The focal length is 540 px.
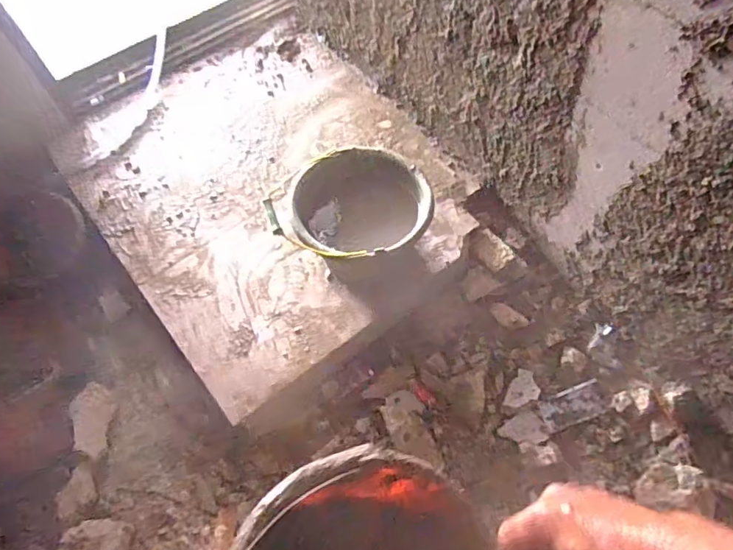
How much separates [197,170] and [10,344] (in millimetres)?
570

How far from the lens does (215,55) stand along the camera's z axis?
1.616m

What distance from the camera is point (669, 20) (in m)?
0.731

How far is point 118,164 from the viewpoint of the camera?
4.741 ft

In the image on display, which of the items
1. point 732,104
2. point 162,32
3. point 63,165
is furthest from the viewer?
point 162,32

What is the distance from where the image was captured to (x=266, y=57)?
1635 mm

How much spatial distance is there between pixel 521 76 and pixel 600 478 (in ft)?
2.752

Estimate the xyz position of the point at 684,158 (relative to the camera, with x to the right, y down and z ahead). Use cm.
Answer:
(50.4, -18.4, 82.9)

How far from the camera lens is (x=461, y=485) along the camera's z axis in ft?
3.697

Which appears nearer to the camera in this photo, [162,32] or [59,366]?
[59,366]

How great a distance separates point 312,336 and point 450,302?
0.333 meters

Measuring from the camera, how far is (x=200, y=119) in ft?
4.944

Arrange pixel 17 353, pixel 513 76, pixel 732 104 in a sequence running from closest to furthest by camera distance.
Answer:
pixel 732 104
pixel 513 76
pixel 17 353

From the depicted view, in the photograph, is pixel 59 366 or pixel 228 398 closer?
pixel 228 398

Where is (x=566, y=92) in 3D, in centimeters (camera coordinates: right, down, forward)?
(36.1, -32.9, 96.0)

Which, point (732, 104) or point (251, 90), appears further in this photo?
point (251, 90)

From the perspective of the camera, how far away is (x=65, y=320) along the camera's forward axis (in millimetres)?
1295

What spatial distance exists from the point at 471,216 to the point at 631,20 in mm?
593

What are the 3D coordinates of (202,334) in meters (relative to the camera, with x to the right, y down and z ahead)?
(-0.348, 0.127, 1.175)

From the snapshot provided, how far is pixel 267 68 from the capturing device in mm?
1604

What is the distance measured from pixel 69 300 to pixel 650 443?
137.6 cm

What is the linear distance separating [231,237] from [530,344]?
0.746 metres

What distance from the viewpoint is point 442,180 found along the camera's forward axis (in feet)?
4.456
